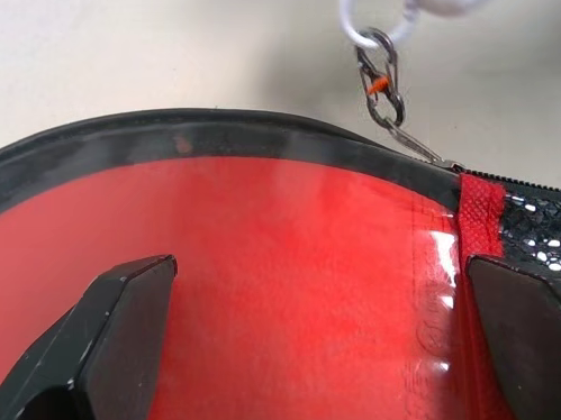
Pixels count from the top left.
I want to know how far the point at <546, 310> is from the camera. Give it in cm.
Approximately 7.5 cm.

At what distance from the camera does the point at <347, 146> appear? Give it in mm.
The camera is 124 mm from the point at <347, 146>.

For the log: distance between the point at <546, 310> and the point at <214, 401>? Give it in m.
Just about 0.069 m.

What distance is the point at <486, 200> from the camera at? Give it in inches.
The camera is 4.3 in from the point at <486, 200>.

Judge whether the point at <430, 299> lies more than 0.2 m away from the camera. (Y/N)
N.

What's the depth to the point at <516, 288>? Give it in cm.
Approximately 8.6 cm.

